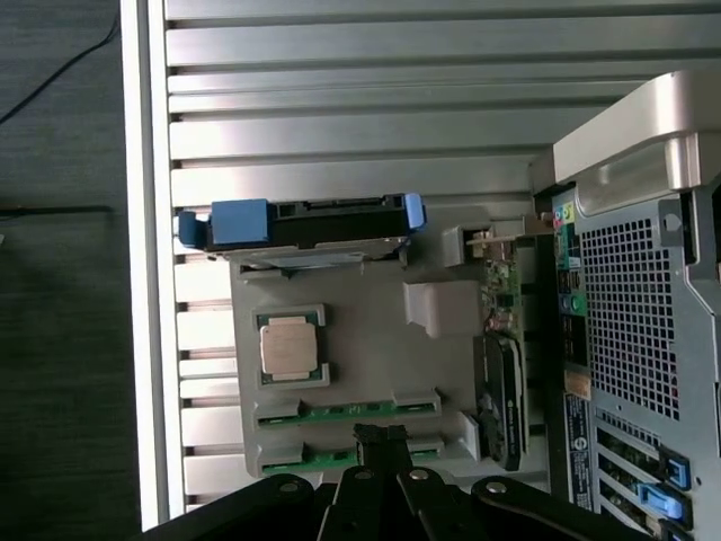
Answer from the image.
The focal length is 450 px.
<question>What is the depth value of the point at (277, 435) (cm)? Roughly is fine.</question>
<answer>Somewhere near 36 cm.</answer>
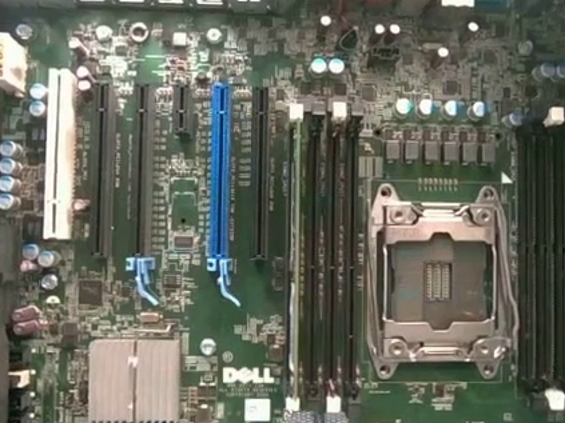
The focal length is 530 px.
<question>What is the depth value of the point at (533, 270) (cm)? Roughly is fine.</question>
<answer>Somewhere near 28 cm.</answer>
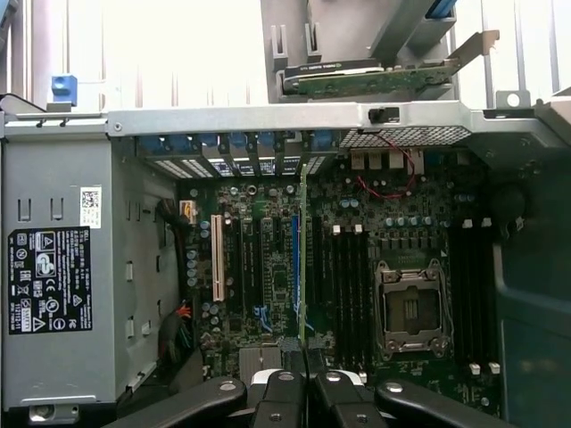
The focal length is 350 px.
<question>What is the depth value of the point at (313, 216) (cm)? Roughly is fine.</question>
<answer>Somewhere near 37 cm.</answer>
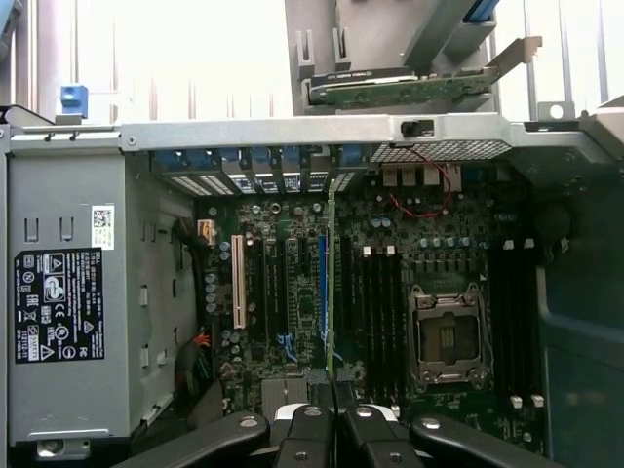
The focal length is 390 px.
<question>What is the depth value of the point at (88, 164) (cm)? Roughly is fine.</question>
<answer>Somewhere near 22 cm.</answer>
